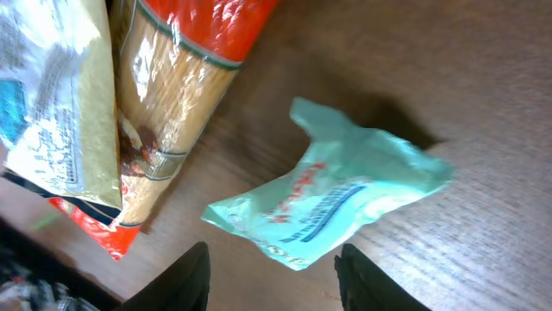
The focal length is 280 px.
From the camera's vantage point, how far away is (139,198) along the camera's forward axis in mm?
218

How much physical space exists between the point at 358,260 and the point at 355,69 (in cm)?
10.1

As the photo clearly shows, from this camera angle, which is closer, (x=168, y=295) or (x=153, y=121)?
(x=168, y=295)

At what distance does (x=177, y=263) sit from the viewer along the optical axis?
77 millimetres

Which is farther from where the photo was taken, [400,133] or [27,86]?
[27,86]

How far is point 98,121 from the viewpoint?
0.524ft

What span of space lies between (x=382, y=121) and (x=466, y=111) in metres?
0.038

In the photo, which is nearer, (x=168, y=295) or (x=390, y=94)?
(x=168, y=295)

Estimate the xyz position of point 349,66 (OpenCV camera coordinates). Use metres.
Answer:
(0.040, -0.045, 0.145)

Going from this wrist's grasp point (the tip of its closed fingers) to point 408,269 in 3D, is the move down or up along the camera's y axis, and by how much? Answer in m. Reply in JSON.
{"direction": "down", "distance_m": 0.041}

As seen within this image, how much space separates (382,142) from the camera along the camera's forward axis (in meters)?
0.125

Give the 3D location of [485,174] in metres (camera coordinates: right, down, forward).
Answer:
(0.108, 0.010, 0.141)

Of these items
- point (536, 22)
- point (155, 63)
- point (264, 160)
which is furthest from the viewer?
point (264, 160)

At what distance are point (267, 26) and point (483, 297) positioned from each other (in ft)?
0.678

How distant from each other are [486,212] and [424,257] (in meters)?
0.046

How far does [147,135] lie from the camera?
0.177m

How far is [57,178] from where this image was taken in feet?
0.560

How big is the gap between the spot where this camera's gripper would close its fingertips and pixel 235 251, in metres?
0.161

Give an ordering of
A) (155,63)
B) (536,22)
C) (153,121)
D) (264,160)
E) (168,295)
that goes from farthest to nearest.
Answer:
(264,160), (153,121), (155,63), (536,22), (168,295)

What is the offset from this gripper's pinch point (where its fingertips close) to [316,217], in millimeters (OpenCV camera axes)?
(20, -5, 37)

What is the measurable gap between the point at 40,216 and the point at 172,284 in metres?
0.428

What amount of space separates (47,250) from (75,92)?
0.393 meters

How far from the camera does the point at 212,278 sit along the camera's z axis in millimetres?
277

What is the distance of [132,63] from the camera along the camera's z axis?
151 millimetres

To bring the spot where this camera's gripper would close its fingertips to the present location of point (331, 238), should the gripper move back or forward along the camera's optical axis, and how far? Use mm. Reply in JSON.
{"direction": "forward", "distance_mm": 44}

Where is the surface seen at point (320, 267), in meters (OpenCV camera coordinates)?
(0.036, 0.086, 0.212)

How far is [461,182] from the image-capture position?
0.147 m
